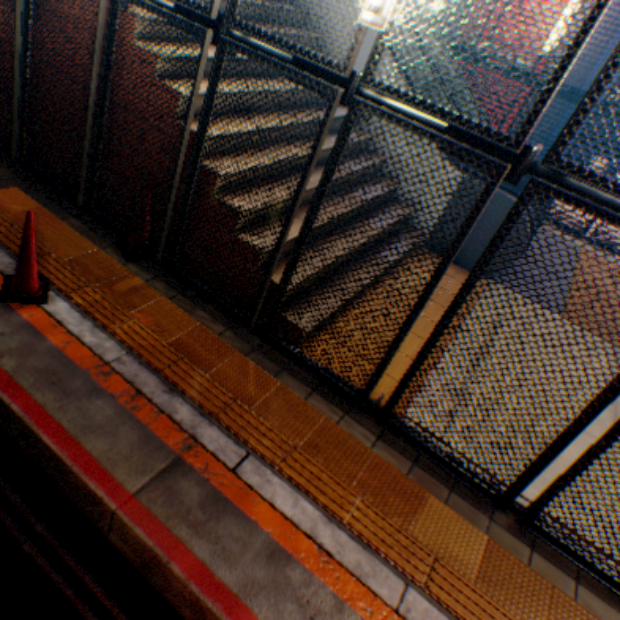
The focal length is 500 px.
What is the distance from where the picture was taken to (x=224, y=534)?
3.37 metres

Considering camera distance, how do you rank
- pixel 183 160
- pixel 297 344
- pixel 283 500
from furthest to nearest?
pixel 297 344 → pixel 183 160 → pixel 283 500

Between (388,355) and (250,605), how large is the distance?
2141mm

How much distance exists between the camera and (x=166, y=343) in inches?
178

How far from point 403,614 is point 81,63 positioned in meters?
5.82

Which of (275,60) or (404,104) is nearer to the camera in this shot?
(404,104)

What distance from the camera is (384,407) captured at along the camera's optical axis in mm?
4565

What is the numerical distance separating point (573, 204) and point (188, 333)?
323cm

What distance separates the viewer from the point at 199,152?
4.51 meters

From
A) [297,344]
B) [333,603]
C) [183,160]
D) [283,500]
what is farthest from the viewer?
[297,344]

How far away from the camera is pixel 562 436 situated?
395 centimetres

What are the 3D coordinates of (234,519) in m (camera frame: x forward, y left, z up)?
(3.48, 0.54, -1.43)

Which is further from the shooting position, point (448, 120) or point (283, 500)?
point (283, 500)

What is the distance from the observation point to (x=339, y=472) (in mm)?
4141

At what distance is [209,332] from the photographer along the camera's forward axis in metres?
4.87

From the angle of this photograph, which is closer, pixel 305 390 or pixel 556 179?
pixel 556 179

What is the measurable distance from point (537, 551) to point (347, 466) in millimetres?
1577

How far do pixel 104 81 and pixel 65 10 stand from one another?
112 centimetres

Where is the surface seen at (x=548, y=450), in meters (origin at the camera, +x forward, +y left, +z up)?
(4.03, -1.70, -1.02)

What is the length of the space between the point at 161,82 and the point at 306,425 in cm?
354

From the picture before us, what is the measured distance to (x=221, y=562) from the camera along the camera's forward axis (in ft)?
10.6

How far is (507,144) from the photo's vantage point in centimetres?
339

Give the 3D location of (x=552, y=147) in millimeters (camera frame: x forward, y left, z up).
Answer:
(3244, -1437, 989)
